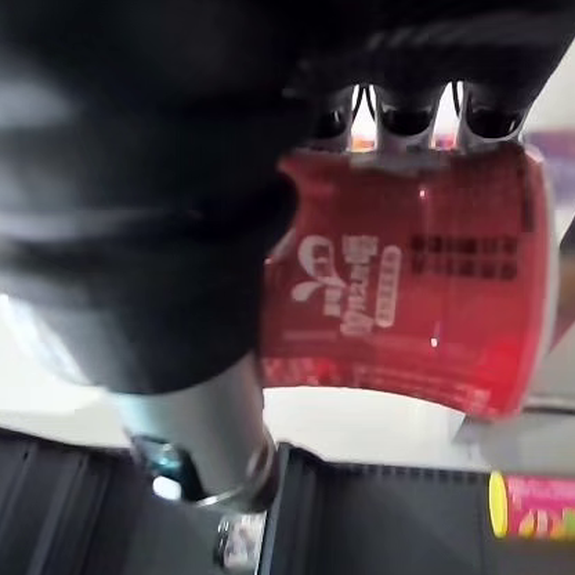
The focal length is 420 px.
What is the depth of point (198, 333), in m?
0.06
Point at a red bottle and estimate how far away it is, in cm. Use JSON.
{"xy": [412, 279], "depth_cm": 9.0}
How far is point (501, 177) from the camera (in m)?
0.09
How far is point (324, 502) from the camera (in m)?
0.70
